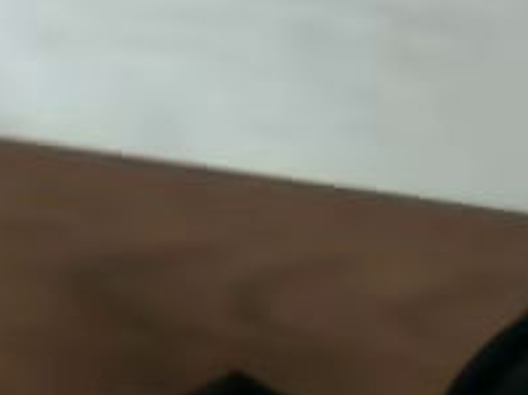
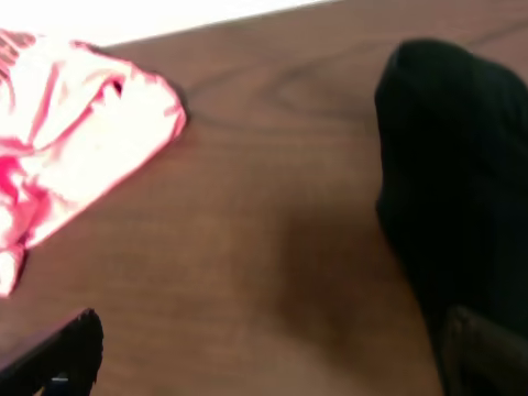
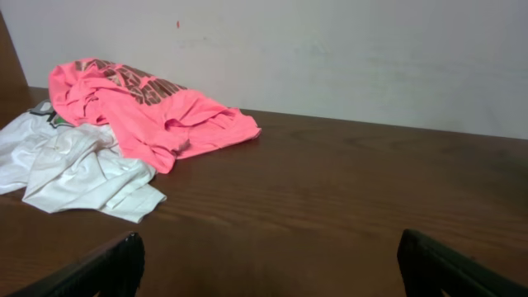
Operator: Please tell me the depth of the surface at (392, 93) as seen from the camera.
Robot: ~0.59 m
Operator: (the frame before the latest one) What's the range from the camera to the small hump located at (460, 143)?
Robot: ~0.22 m
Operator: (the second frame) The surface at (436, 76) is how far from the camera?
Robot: ~0.23 m
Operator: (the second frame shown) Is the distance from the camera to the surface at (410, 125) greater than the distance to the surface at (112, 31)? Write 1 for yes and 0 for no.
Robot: 0
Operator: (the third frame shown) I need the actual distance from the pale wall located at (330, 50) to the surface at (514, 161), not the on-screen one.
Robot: ~0.44 m
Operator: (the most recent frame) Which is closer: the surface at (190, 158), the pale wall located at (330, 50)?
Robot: the surface at (190, 158)
